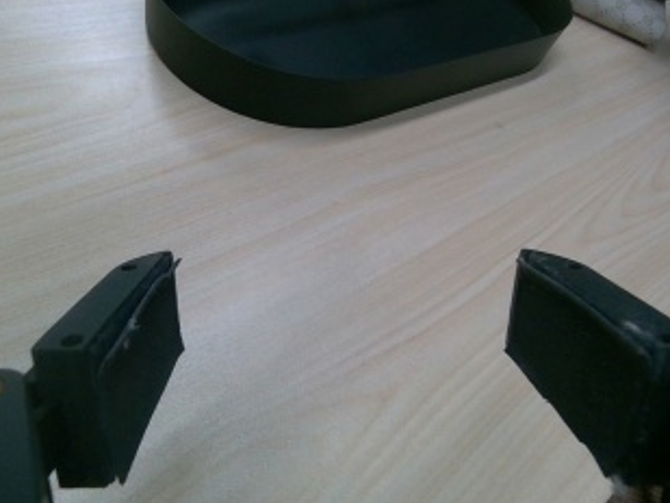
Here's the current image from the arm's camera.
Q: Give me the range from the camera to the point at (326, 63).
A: approx. 260 mm
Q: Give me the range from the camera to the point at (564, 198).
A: approx. 254 mm
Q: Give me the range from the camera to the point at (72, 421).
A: approx. 64 mm
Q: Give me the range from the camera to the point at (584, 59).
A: approx. 358 mm
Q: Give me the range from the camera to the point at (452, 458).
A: approx. 157 mm
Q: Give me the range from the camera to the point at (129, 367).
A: approx. 73 mm
